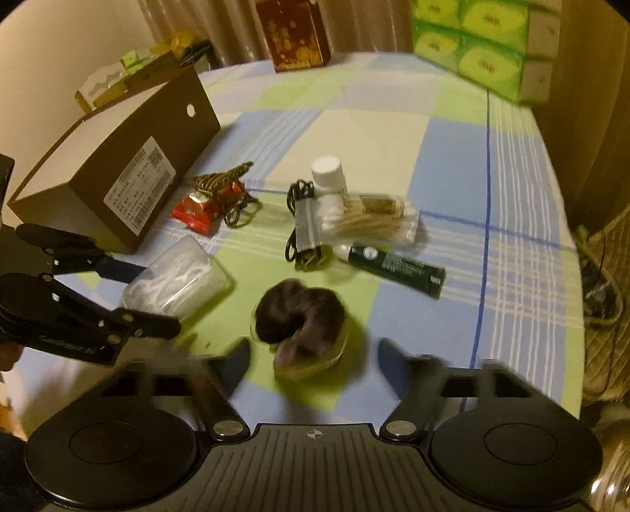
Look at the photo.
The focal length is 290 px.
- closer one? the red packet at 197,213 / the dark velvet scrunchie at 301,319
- the dark velvet scrunchie
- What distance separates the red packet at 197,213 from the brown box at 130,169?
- approximately 9.8 cm
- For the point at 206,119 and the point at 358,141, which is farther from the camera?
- the point at 206,119
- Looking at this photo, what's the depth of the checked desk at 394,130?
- approximately 30.1 cm
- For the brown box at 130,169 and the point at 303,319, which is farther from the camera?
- the brown box at 130,169
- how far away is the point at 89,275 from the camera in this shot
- approximately 28.4 cm
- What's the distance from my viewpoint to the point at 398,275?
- approximately 19.8 cm
